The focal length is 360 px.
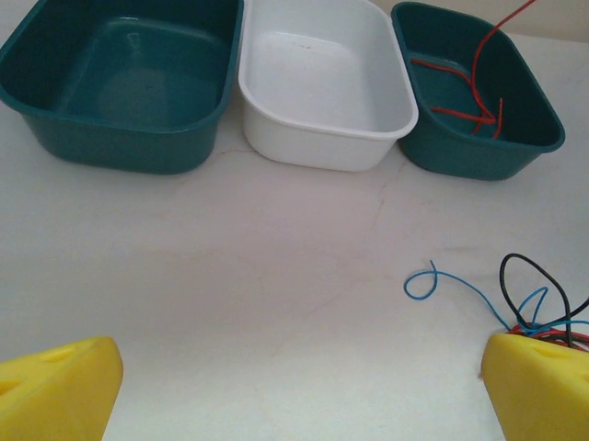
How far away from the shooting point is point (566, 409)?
6.6 centimetres

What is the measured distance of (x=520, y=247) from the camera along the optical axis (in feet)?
1.153

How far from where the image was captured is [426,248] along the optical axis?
0.326m

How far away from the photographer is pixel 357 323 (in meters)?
0.273

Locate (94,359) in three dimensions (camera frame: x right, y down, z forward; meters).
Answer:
(-0.047, 0.033, 0.084)

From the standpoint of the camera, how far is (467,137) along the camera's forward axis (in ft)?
1.057

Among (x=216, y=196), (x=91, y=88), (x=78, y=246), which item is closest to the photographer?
(x=78, y=246)

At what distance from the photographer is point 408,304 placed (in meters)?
0.291

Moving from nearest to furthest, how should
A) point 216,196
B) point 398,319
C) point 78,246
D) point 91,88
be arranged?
1. point 78,246
2. point 398,319
3. point 216,196
4. point 91,88

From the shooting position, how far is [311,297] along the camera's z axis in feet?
0.908

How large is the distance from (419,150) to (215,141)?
20.0 centimetres

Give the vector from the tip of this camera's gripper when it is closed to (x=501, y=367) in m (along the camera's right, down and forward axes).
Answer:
(0.048, 0.001, -0.008)

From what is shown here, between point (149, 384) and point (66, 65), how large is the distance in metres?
0.292

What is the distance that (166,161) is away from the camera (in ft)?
0.931

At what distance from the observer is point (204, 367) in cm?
23.4

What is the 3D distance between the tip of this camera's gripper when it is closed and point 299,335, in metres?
0.172

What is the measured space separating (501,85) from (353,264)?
331 millimetres

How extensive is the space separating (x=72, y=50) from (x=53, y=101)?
0.064 m

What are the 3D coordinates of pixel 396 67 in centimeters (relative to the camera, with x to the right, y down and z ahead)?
(10.4, -15.8, 37.1)

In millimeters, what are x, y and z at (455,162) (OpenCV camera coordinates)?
(159, -57, 357)

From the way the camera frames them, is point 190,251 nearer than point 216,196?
Yes

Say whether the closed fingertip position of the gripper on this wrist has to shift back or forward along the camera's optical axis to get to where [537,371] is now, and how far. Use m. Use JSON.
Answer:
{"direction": "back", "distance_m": 0.020}

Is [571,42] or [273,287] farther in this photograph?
[571,42]

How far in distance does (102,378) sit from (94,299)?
0.587 ft

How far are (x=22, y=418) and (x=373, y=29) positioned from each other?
1.566 feet

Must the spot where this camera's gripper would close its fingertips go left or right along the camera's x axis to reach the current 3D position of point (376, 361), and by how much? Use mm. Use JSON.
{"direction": "right", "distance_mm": 57}
